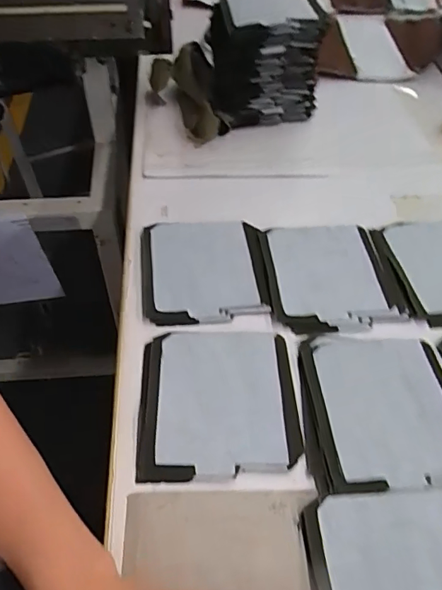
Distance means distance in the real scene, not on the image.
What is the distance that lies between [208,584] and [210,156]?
50.1 cm

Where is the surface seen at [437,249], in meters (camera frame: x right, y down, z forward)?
(0.245, -0.052, 0.540)

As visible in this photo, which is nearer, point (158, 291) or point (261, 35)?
point (158, 291)

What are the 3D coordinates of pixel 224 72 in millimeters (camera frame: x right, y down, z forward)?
(5, -310, 649)

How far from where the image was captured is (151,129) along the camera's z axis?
65.4 centimetres

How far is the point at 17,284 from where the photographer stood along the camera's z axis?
2.753ft

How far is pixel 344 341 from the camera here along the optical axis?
1.518 ft

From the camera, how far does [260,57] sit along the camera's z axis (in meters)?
0.619

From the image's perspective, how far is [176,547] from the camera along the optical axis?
337 mm

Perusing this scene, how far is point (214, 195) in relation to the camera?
0.588 m

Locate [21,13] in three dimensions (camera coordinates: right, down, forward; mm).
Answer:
(-272, -382, 618)

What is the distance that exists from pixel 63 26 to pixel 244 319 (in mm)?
476

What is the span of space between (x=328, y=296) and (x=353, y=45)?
0.705m

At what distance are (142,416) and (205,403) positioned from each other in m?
0.056

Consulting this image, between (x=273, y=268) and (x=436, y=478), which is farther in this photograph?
(x=273, y=268)

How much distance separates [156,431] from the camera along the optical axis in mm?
390

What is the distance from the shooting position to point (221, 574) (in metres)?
0.331

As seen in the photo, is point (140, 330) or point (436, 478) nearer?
point (436, 478)

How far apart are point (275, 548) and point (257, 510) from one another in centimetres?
2.8

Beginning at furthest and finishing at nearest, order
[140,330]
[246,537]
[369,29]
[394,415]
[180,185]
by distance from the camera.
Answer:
[369,29] > [180,185] > [140,330] > [394,415] > [246,537]

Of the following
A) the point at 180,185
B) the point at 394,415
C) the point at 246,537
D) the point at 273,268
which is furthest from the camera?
the point at 180,185

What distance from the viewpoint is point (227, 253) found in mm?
519

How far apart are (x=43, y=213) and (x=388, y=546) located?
636 mm
